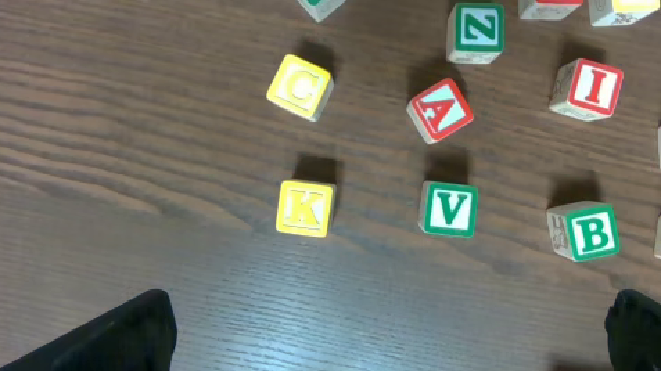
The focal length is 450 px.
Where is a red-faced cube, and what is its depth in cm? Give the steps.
Location: (441, 114)
Endpoints: (416, 125), (462, 97)
Span in pixels = sqrt((462 - 416)^2 + (125 - 97)^2) = 54 px
Actual span: about 3.2 cm
Distance from the camera = focal length * actual span / span in pixels = 450 * 3.2 / 54 = 26.7 cm
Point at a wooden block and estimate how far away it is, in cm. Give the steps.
Location: (588, 80)
Endpoints: (556, 83), (617, 98)
Span in pixels = sqrt((617 - 556)^2 + (98 - 83)^2) = 63 px
Actual span: about 3.7 cm
Distance from the camera = focal length * actual span / span in pixels = 450 * 3.7 / 63 = 26.4 cm
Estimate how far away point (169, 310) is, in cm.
9.6
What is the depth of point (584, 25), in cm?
30.3
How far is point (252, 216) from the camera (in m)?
0.29
